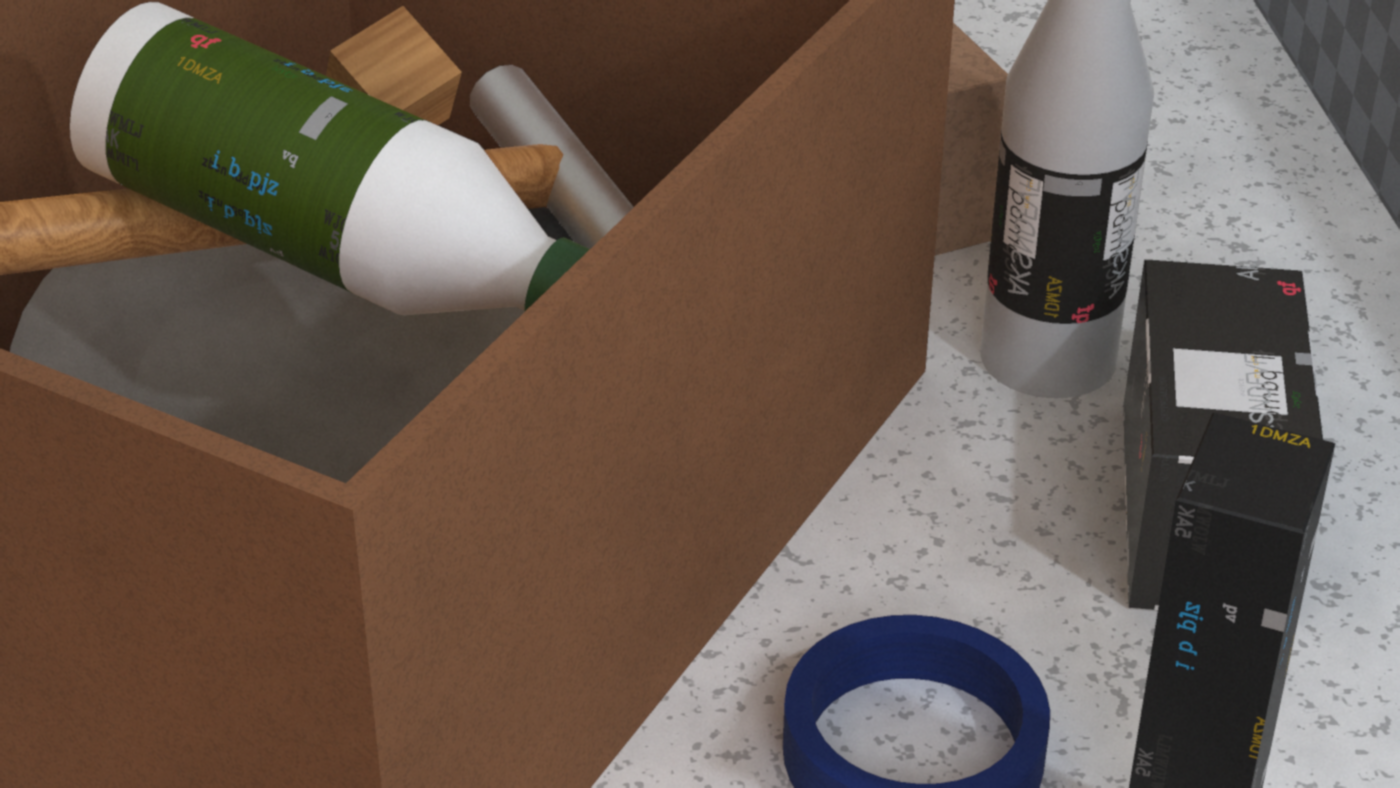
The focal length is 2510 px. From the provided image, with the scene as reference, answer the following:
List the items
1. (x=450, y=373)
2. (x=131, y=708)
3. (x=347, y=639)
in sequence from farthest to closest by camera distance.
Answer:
(x=450, y=373), (x=131, y=708), (x=347, y=639)

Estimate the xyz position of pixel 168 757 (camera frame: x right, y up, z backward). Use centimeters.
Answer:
(-17.1, -11.7, -80.6)

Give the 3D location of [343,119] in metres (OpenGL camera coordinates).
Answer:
(-0.120, 0.092, -0.842)

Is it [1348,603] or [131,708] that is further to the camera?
[1348,603]

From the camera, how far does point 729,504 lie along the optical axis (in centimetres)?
93.7

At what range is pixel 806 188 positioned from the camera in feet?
2.977

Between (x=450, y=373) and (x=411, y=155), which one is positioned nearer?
(x=411, y=155)

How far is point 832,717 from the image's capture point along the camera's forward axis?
0.932 m

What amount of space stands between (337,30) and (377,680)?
1.579 ft

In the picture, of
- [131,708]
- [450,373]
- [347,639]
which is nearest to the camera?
[347,639]

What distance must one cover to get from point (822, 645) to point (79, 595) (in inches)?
11.09

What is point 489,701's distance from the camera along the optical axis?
803 mm

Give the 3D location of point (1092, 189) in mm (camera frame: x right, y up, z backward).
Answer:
(159, 83, -1017)

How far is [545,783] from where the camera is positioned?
86.5cm

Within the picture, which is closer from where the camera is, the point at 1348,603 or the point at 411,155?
the point at 411,155

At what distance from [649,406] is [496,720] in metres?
0.117

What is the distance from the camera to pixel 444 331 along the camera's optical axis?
97.1 cm

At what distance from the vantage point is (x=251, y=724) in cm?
77.1

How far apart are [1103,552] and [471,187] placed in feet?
1.053

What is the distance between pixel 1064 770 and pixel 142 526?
35.6 cm

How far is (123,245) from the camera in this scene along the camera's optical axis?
885 millimetres

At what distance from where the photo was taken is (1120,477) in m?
1.042

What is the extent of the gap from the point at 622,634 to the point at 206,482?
8.41 inches
